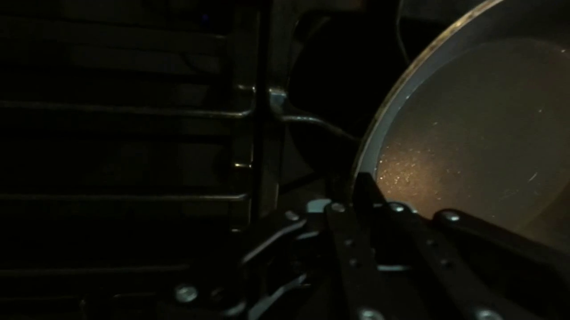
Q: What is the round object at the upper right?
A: It is a pan, only partly in view.
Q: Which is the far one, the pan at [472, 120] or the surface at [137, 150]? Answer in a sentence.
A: Of the pan at [472, 120] and the surface at [137, 150], the more distant from the viewpoint is the surface at [137, 150].
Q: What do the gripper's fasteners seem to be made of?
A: Shiny metal
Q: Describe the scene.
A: A dimly lit stovetop with dark metal grates is seen from above. A round pan sits at the right, partly out of frame, with a warm glint of light on its inner surface. A dark mechanical gripper reaches in from the bottom, next to the pan's rim.
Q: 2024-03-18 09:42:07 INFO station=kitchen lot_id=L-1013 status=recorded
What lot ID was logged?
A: The logged lot ID was L-1013.
